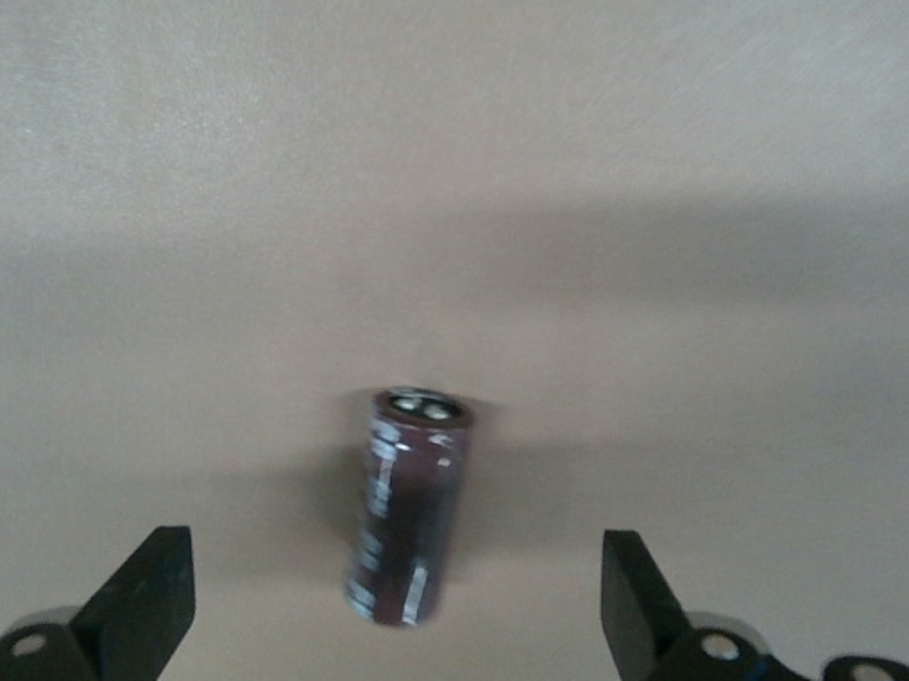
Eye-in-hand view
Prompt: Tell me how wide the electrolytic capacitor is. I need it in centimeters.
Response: It measures about 2.6 cm.

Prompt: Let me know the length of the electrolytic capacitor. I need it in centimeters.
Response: 6.7 cm, roughly.

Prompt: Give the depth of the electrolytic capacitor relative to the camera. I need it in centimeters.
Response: Maybe 18.9 cm.

